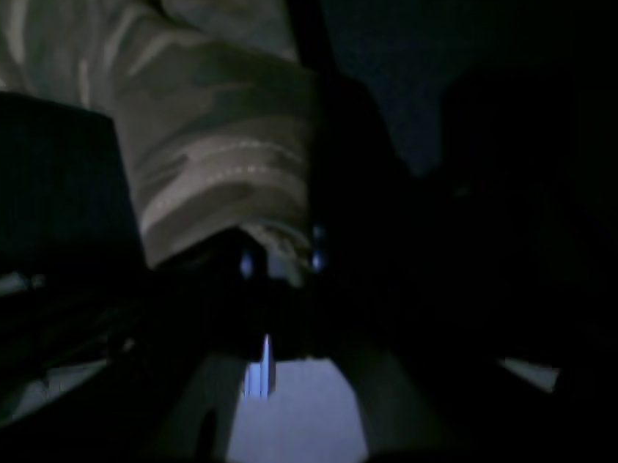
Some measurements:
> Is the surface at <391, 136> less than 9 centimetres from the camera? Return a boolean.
False
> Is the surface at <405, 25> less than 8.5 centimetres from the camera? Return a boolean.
False
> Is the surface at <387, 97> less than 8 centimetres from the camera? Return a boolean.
False
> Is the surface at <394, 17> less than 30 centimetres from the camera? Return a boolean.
True
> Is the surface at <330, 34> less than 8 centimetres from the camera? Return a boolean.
False
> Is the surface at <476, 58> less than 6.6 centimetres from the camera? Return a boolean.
False
